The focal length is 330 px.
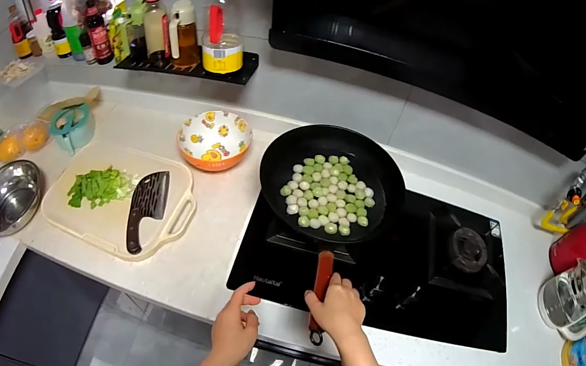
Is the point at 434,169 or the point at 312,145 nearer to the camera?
the point at 312,145

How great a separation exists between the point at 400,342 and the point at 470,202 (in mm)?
537

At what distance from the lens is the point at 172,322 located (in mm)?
1347

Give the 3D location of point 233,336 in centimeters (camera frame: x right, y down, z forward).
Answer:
(-8.3, 22.1, 43.4)

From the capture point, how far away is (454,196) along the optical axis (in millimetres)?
969

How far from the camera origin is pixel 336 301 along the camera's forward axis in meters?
0.468

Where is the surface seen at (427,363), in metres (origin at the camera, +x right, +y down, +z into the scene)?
(0.328, 0.408, 0.641)

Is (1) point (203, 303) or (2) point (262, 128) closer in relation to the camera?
(1) point (203, 303)

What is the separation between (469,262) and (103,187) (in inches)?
39.34

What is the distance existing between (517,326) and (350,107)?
81.7cm

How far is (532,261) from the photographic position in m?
0.897

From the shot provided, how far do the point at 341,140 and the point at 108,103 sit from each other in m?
0.821

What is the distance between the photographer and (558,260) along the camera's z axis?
2.784ft

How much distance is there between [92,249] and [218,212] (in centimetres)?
34.4

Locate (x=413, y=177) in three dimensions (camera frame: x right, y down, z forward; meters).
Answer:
(0.367, -0.023, 0.955)

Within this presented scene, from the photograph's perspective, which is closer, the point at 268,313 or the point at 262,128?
the point at 268,313

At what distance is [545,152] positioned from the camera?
874mm

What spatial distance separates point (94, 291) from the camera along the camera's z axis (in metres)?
1.216

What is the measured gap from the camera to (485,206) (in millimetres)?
972

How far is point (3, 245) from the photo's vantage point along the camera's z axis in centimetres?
67.4

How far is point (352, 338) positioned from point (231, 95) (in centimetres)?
78.2
